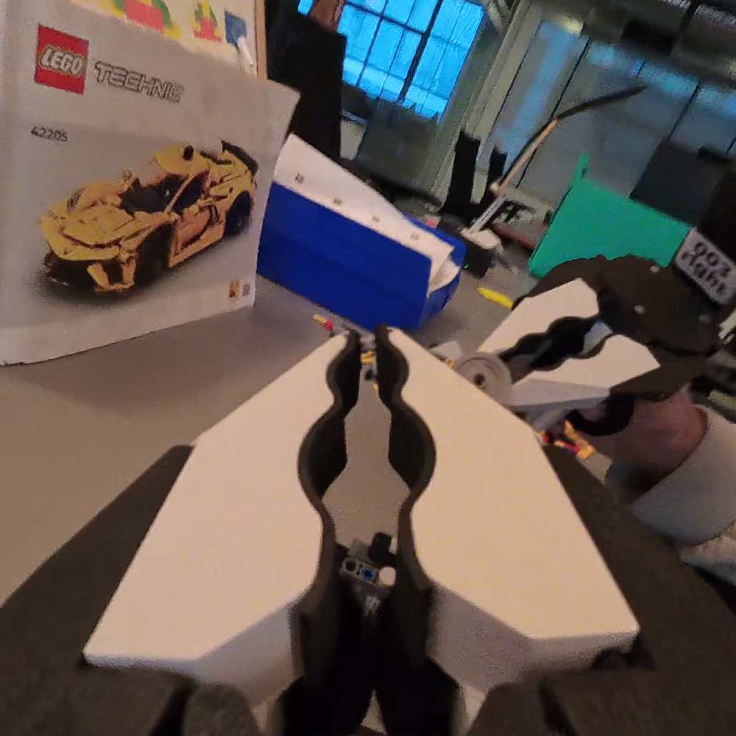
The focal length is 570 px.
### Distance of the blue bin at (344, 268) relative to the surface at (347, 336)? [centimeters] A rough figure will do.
49cm

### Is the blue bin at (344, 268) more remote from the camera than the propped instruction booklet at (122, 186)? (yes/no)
Yes

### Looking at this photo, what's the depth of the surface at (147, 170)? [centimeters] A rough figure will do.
37cm

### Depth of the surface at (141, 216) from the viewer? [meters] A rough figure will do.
0.38m

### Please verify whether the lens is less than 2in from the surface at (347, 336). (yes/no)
No

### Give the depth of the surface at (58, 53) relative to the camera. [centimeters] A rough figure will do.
28cm

